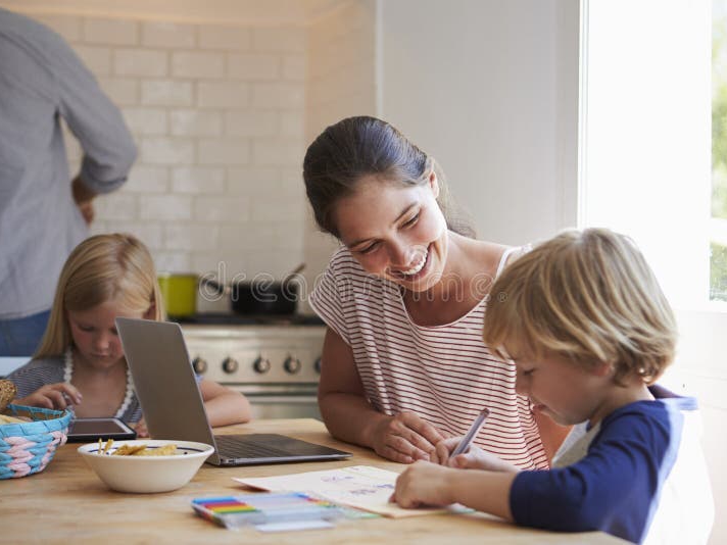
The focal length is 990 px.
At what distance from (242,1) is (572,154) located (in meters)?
2.29

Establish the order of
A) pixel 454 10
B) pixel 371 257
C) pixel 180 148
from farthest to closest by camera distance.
pixel 180 148 → pixel 454 10 → pixel 371 257

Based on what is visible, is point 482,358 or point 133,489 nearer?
point 133,489

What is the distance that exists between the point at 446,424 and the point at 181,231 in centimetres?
259

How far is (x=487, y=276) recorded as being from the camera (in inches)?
80.3

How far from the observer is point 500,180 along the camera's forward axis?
292 cm

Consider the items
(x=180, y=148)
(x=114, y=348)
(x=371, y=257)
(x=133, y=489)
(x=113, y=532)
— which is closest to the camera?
(x=113, y=532)

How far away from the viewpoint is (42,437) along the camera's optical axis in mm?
1595

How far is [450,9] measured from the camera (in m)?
3.21

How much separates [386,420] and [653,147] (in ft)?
3.60

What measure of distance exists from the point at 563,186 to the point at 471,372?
2.59 ft

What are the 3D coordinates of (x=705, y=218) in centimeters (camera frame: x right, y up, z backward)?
(80, 13, -234)

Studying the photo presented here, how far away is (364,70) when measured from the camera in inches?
149

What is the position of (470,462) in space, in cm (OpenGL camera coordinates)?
(15, -27, -141)

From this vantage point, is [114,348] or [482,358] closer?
[482,358]

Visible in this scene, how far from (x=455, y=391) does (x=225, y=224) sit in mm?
2588

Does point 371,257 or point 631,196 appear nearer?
point 371,257

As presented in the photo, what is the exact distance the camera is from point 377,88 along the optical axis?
3651 mm

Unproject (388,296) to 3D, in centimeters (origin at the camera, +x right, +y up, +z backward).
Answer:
(5, -5, -216)

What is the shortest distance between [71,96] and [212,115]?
4.80 ft

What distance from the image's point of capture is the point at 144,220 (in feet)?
14.4

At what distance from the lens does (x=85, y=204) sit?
3410 millimetres

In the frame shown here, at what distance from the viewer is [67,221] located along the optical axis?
3.13 metres
